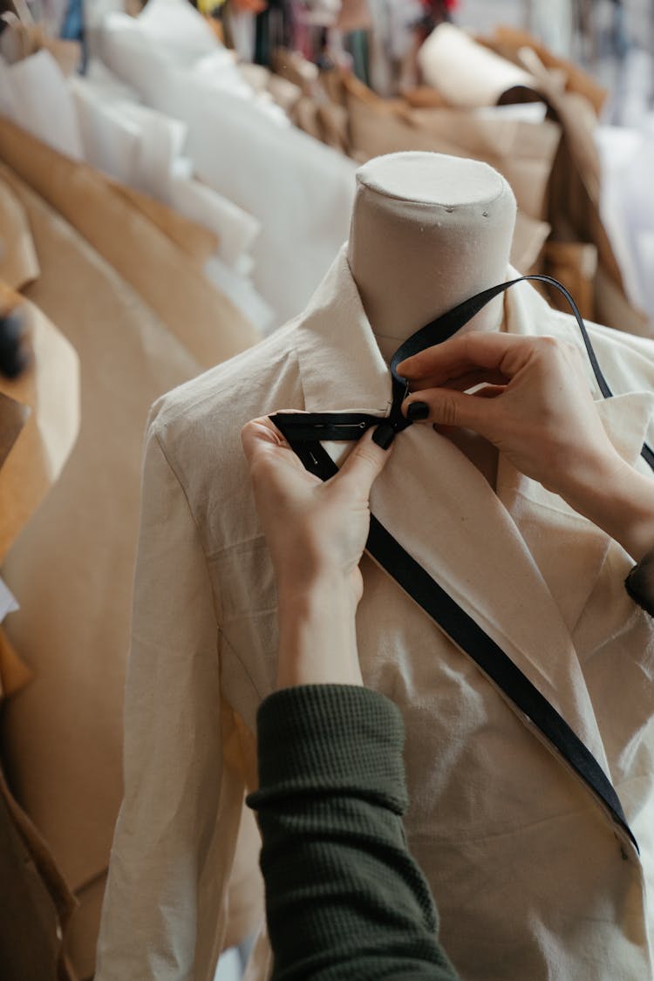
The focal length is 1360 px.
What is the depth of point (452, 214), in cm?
92.6
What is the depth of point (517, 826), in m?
0.961
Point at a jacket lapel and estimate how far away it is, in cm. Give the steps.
Pixel: (444, 507)
Edges: (311, 306), (605, 766)
Size in pixels = sqrt((605 - 311)**2 + (766 - 306)**2) = 546 px
Real size ~ 38.4 cm
Distance = focal length * real size / size in pixels = 1360 * 38.4 / 546 = 95.6 cm
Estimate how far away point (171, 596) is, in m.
0.983
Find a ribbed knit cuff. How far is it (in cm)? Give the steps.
Pixel: (330, 744)
Edges: (257, 736), (402, 750)
Size in pixels = sqrt((402 - 257)**2 + (750 - 736)**2) = 146 px
Real size ~ 8.9 cm
Distance = focal length * real size / size in pixels = 1360 * 8.9 / 146 = 82.9 cm
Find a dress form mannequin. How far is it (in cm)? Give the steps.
Pixel: (431, 249)
Edges: (418, 152), (493, 485)
Size in pixels = sqrt((493 - 418)**2 + (485 - 152)**2) = 341 px
Real size ~ 23.7 cm
Distance = focal length * real size / size in pixels = 1360 * 23.7 / 341 = 94.5 cm
